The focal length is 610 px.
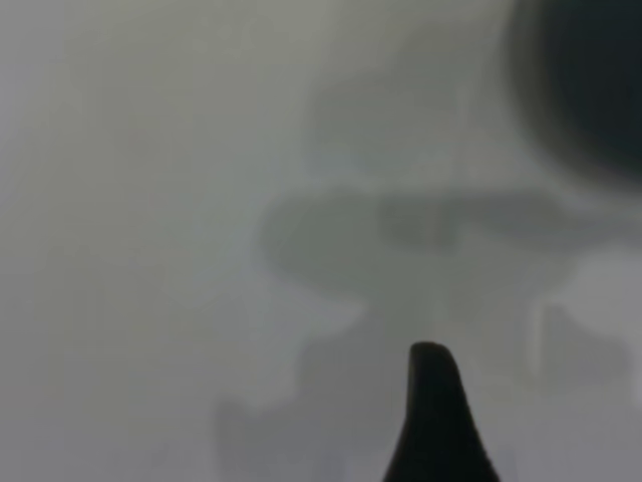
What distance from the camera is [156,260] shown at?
20.8cm

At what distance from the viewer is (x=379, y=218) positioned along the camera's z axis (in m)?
0.199

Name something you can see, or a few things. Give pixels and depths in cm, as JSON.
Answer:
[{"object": "cup", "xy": [591, 80], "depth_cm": 19.0}]

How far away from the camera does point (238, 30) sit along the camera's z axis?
20.0 cm

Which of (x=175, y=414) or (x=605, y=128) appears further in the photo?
(x=175, y=414)

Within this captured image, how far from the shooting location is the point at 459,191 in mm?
196

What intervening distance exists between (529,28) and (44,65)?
0.158m

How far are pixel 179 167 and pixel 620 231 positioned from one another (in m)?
0.142

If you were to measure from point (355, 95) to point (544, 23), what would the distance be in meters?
0.061

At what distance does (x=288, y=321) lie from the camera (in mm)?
205

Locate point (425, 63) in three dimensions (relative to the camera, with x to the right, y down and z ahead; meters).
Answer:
(0.031, -0.058, 0.195)

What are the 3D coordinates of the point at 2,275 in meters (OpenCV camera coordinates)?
(-0.112, 0.009, 0.215)

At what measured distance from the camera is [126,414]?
0.699 feet

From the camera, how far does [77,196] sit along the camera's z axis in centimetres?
21.0

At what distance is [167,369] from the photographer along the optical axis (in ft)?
0.691

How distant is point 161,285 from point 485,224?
0.358ft
